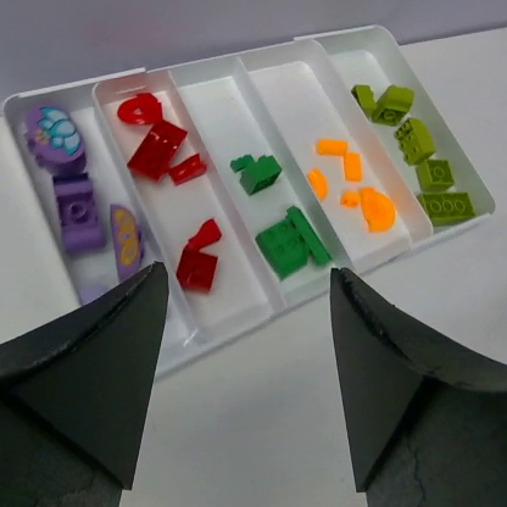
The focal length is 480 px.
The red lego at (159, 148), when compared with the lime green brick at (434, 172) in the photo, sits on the left.
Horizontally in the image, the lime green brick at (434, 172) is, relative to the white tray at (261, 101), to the right.
